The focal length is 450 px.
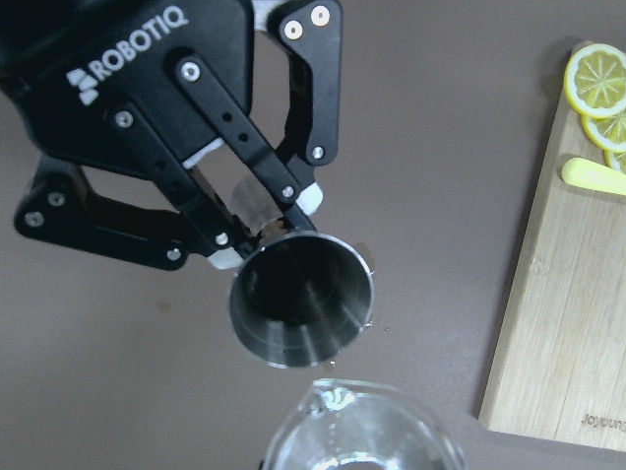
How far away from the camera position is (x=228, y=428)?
0.367 meters

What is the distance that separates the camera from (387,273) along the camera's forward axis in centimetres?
37.2

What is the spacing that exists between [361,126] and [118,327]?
24.3 cm

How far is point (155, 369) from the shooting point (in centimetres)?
35.4

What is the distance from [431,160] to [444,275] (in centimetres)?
9.6

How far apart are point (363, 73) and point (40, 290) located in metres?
0.294

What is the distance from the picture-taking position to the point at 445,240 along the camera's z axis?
0.376 meters

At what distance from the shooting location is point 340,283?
166 millimetres

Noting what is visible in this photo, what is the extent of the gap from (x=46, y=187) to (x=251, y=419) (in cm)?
27.8

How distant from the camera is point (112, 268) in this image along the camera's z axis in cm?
34.3

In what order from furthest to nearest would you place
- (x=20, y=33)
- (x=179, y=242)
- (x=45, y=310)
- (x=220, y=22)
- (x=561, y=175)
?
(x=561, y=175)
(x=45, y=310)
(x=179, y=242)
(x=220, y=22)
(x=20, y=33)

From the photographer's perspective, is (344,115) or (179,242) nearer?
(179,242)

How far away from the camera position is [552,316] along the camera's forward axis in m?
0.377

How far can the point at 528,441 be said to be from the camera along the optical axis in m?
0.404

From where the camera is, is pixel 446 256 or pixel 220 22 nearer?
pixel 220 22

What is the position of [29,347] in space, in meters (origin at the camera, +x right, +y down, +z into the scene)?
(-0.212, 0.084, 0.340)

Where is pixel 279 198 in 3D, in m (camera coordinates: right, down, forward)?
(-0.013, -0.014, 0.175)

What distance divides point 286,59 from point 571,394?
1.190 feet

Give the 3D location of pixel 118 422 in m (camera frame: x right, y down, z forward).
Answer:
(-0.151, 0.145, 0.354)

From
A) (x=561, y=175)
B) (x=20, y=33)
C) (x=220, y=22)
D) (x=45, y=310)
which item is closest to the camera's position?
(x=20, y=33)

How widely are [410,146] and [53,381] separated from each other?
1.084 ft

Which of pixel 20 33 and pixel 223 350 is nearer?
pixel 20 33

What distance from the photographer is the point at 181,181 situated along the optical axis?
0.156m
